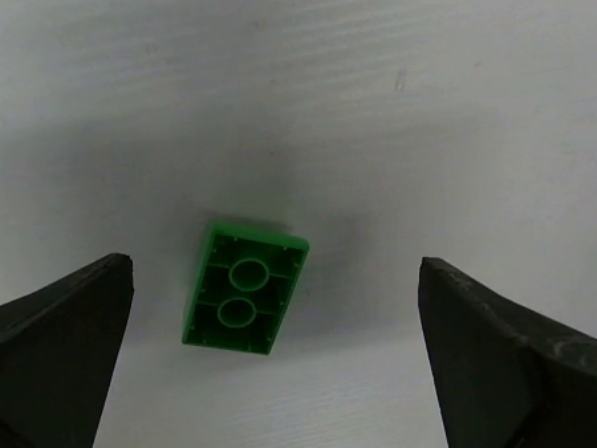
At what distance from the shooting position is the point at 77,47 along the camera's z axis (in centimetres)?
14.5

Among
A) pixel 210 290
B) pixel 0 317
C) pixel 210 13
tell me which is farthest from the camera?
pixel 210 290

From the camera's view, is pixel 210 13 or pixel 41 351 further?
pixel 210 13

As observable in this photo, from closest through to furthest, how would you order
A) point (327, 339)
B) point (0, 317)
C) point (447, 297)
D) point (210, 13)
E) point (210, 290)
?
1. point (0, 317)
2. point (447, 297)
3. point (210, 13)
4. point (210, 290)
5. point (327, 339)

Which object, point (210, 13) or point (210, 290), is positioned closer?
point (210, 13)

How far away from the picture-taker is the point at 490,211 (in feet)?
0.643

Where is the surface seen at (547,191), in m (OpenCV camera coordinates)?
(0.093, -0.012, 0.195)

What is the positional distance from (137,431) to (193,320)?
0.086m

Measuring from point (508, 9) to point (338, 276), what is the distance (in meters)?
0.108

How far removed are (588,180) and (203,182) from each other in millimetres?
142

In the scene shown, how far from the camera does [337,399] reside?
0.237 meters

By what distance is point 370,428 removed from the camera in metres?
0.251

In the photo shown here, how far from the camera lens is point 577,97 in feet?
0.581

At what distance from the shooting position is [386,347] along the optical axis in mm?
225

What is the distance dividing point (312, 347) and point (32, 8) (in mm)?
157

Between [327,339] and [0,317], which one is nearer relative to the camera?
[0,317]

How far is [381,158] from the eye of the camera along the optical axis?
17.8 cm

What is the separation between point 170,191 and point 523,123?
12.3cm

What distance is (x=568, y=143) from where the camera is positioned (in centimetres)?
18.6

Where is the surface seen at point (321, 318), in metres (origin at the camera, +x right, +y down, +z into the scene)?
(0.009, 0.038, 0.211)

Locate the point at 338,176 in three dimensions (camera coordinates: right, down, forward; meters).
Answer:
(0.014, -0.016, 0.179)

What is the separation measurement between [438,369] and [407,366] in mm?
107

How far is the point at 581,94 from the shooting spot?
6.95 inches
